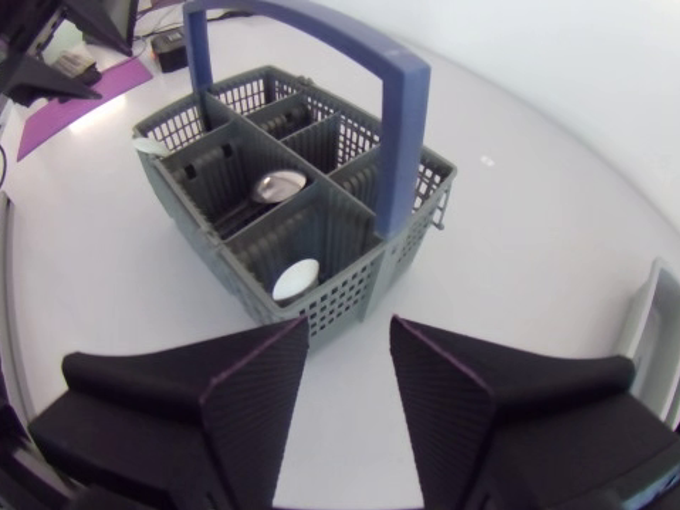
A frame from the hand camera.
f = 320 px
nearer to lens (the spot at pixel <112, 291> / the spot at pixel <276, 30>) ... spot at pixel <112, 291>
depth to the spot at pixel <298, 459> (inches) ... 8
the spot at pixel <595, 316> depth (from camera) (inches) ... 11
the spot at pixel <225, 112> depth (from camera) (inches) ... 9
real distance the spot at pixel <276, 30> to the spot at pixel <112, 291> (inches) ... 28
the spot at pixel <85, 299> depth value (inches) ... 10
